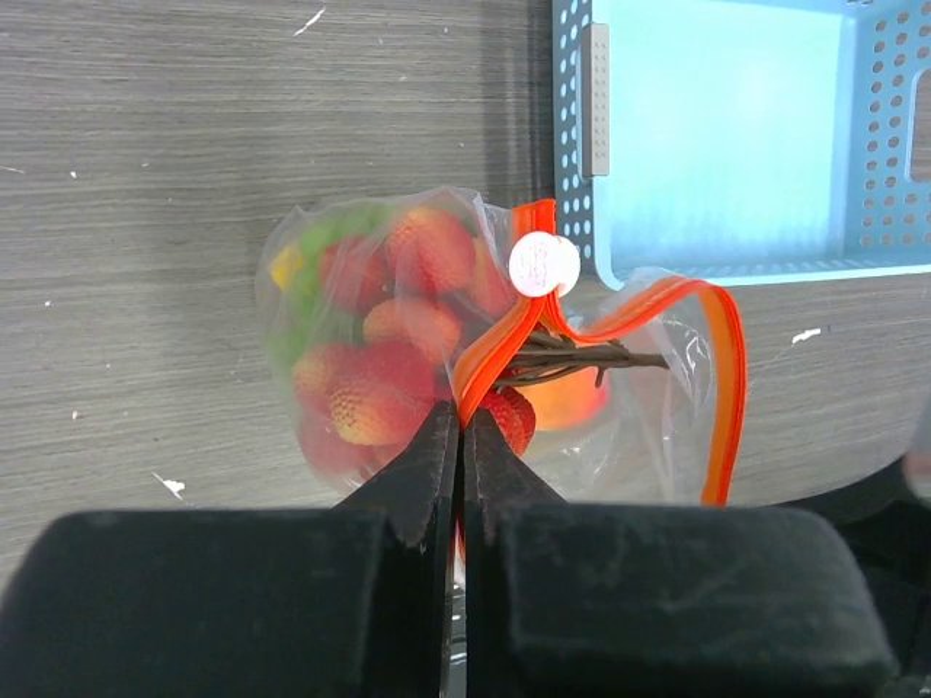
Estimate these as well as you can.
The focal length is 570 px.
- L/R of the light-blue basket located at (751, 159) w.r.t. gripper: Right.
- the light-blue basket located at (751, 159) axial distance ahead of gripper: 12 inches.
